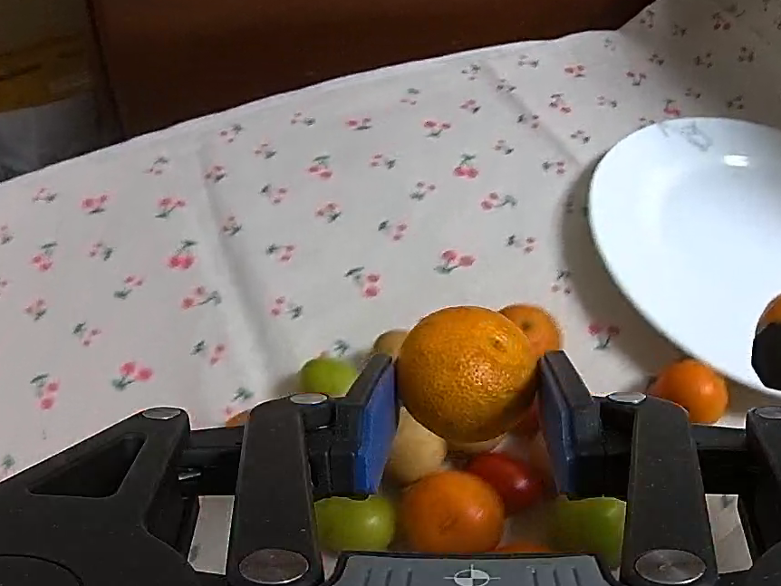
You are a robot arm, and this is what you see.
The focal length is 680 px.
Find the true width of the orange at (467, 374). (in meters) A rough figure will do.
From the image, the width of the orange at (467, 374) is estimated at 0.03 m.
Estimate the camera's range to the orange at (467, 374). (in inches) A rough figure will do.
The orange at (467, 374) has a depth from the camera of 5 in.
